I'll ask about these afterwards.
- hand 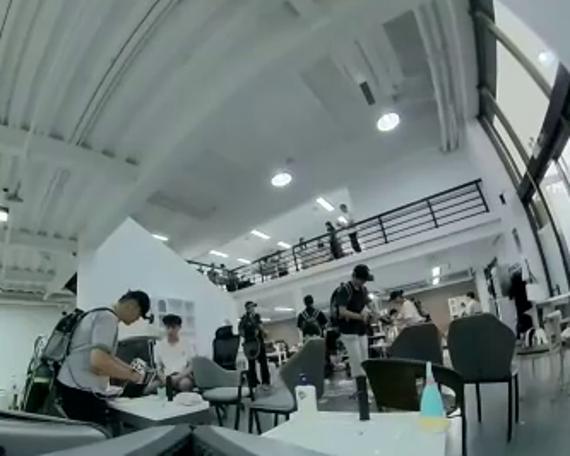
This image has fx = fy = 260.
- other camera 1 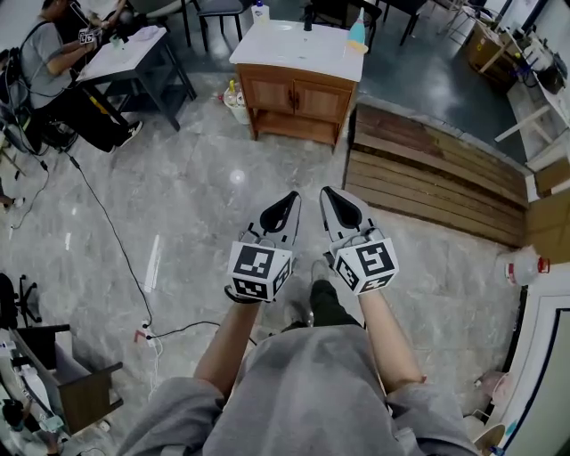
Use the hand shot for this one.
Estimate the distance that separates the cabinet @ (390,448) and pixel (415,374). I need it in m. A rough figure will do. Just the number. 0.5
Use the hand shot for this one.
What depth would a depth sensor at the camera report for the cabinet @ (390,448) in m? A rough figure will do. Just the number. 0.6
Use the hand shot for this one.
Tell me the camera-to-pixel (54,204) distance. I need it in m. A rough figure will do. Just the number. 2.2
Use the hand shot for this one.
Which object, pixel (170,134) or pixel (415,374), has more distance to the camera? pixel (170,134)
